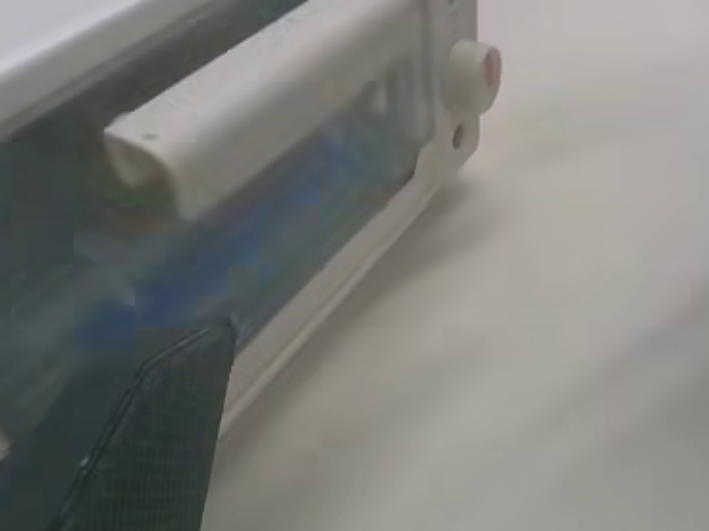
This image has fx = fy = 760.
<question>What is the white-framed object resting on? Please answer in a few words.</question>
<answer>A pale, plain surface</answer>
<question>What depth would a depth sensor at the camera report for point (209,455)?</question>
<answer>Roughly 3.7 inches</answer>
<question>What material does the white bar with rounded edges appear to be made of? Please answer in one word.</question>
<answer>Plastic</answer>
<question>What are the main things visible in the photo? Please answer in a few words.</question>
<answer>White-framed object, dark gripper finger, pale surface</answer>
